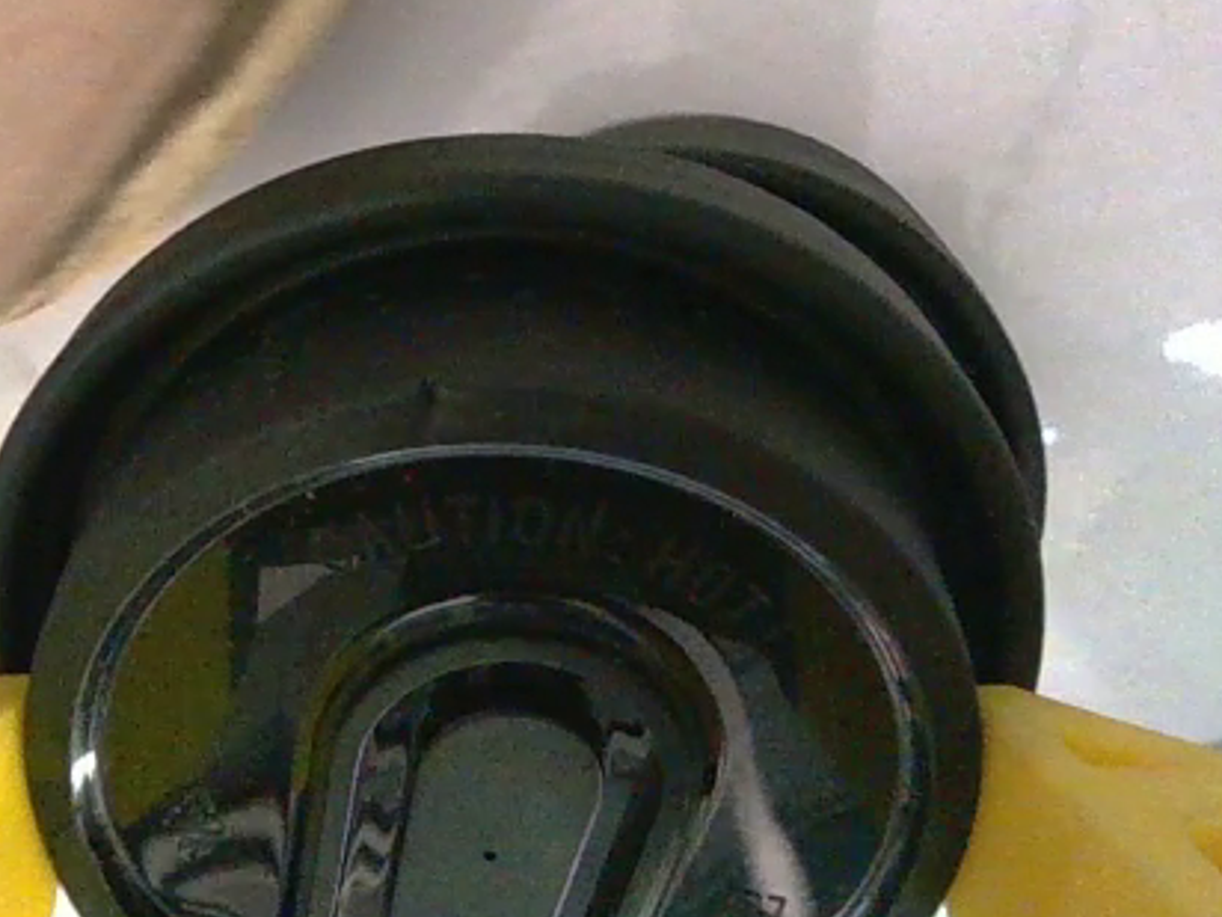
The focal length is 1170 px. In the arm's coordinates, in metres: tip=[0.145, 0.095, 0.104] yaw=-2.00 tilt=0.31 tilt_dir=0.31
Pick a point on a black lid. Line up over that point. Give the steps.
Black lid: pixel (496, 505)
Where the gripper would land: (506, 743)
Offset right in the picture ~ 0.002 m
Offset up in the picture ~ 0.026 m
Picture right, in the arm's axes = (cos(yaw), sin(yaw)) = (cos(-2.00), sin(-2.00)) = (-0.416, -0.909)
Picture up, in the arm's axes = (-sin(yaw), cos(yaw)) = (0.909, -0.416)
Move = offset right * picture right + offset up * picture up = 0.002 * (-0.416, -0.909) + 0.026 * (0.909, -0.416) = (0.023, -0.013) m
New position = tip + move = (0.145, 0.095) + (0.023, -0.013) = (0.168, 0.082) m
Length of the move = sqrt(0.023**2 + (-0.013)**2) = 0.026 m
Lined up already (within 0.02 m)? 0.026 >= 0.02, so no
